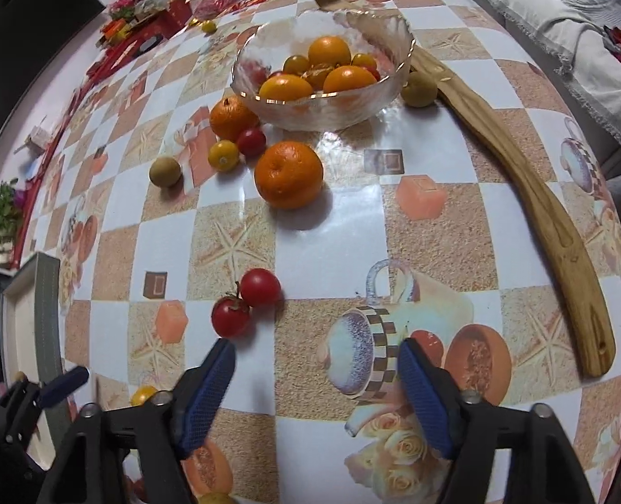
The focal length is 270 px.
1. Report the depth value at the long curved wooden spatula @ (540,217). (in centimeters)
Approximately 11.3 centimeters
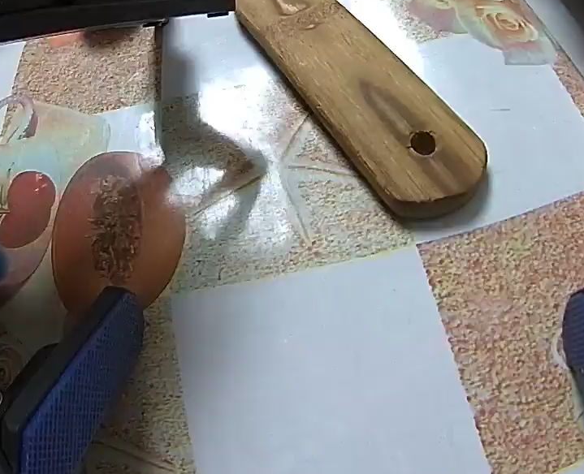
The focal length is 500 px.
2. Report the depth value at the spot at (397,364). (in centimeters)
Approximately 10.8 centimeters
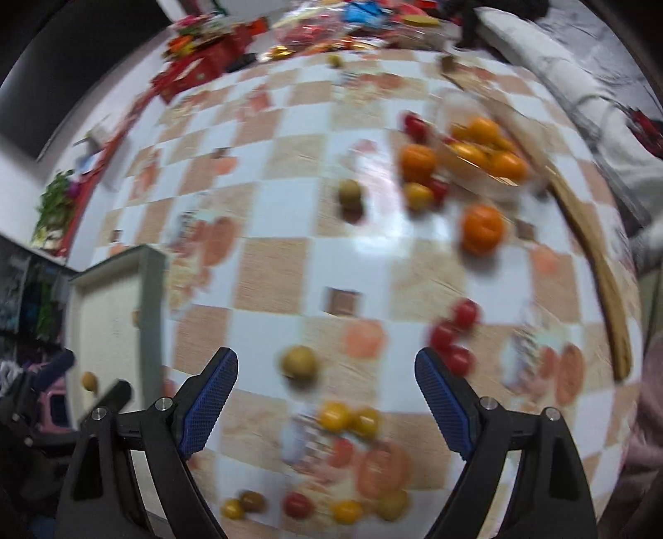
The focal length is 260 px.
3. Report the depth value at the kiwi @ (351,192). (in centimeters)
Approximately 19.0 centimeters
